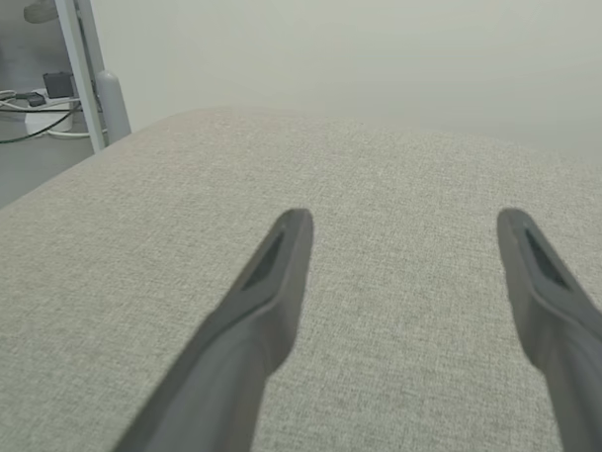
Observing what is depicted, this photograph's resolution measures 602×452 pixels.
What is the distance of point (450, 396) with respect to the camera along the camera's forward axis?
0.21m

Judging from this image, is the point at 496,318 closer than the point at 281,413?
No

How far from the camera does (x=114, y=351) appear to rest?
248 millimetres

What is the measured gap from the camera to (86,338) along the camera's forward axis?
25.6 cm

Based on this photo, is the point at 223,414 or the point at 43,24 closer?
the point at 223,414

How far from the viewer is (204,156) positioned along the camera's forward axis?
409 millimetres

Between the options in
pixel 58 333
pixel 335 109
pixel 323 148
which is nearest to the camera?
pixel 58 333

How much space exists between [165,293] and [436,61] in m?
0.56

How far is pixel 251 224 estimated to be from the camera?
31.9cm

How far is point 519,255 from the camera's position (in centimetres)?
8.3

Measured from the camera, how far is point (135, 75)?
93.7 cm

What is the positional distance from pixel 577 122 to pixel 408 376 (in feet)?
1.94

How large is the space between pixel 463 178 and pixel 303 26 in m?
0.49

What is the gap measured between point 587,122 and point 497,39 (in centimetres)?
18.2

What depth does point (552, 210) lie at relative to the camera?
12.16 inches

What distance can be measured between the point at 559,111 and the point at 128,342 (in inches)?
25.11

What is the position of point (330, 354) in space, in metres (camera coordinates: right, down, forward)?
(0.014, 0.060, 0.233)

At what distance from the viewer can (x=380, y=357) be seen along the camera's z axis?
0.23 metres

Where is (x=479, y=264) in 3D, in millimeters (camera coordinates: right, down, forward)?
(103, 24, 270)

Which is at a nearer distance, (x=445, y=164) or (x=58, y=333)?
(x=58, y=333)

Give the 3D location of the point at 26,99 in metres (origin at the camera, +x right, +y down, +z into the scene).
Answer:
(-0.728, -0.346, 1.475)

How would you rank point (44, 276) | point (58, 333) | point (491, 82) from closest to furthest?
point (58, 333) → point (44, 276) → point (491, 82)

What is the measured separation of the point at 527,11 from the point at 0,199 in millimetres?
1091
